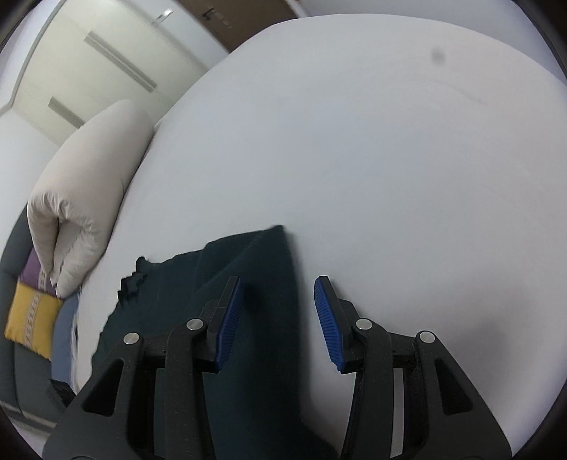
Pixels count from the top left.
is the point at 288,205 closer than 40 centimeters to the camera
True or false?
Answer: true
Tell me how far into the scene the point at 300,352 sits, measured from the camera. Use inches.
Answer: The point at 300,352 sits about 5.2 inches away.
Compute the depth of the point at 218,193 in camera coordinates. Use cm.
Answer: The depth is 27.8 centimeters.
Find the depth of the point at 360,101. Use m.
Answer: About 0.199 meters.
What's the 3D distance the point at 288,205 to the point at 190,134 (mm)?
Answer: About 437 millimeters apart.
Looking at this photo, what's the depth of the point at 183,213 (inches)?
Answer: Its depth is about 12.4 inches.
